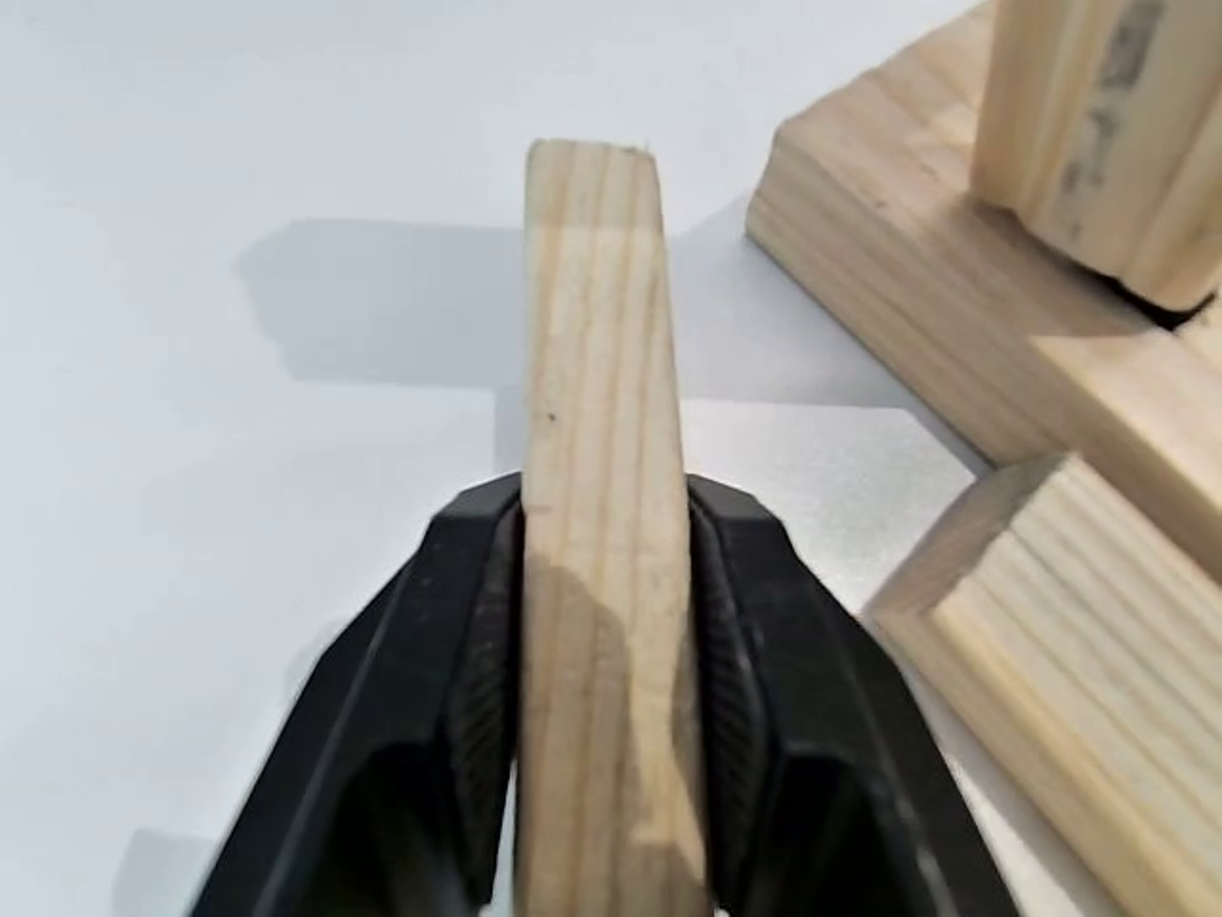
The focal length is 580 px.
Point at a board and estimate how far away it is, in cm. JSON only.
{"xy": [608, 810], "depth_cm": 6.4}
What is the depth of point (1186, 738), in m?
0.07
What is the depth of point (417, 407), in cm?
11.9
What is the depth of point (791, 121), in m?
0.11
